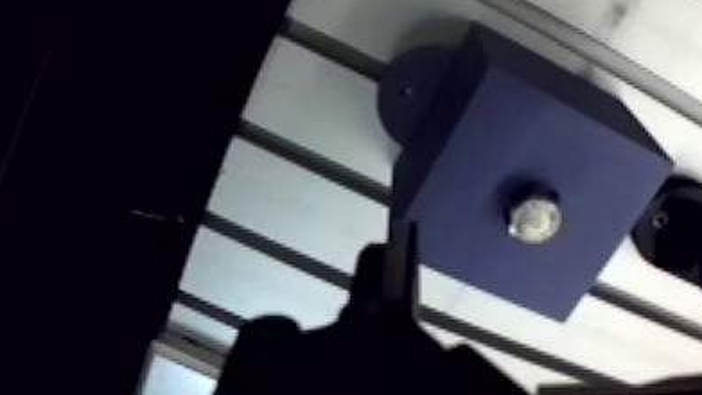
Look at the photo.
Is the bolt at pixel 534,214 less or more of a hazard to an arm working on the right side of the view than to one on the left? more
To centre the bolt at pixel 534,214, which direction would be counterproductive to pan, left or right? left
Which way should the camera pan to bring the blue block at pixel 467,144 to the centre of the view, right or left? right
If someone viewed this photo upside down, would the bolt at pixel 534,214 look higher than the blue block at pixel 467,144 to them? yes
